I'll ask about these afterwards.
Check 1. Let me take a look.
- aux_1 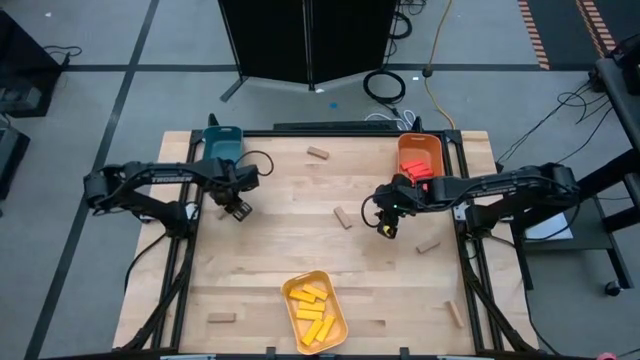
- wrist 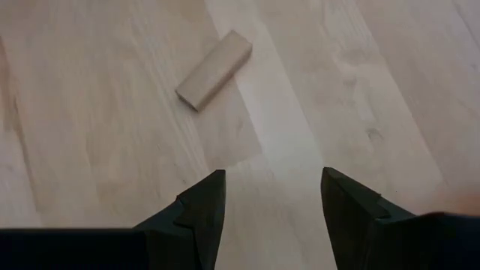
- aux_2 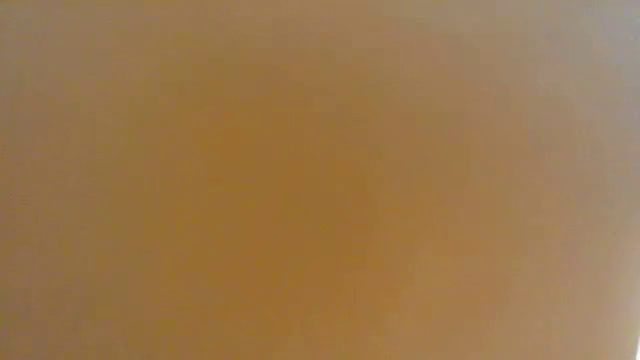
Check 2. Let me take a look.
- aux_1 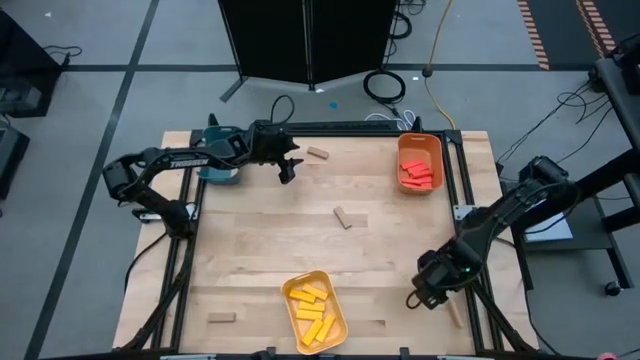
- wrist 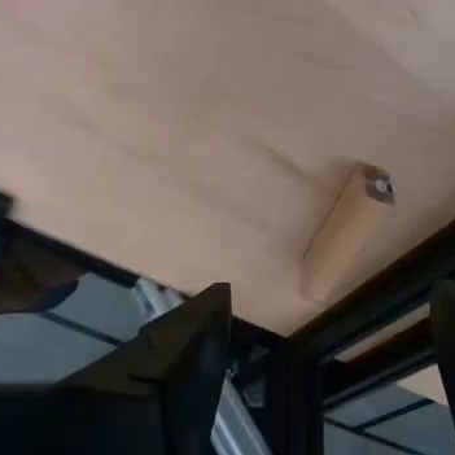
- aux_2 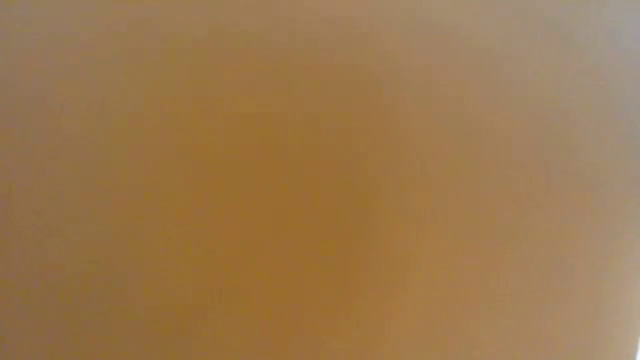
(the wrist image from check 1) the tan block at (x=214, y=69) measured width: 2.7 cm.
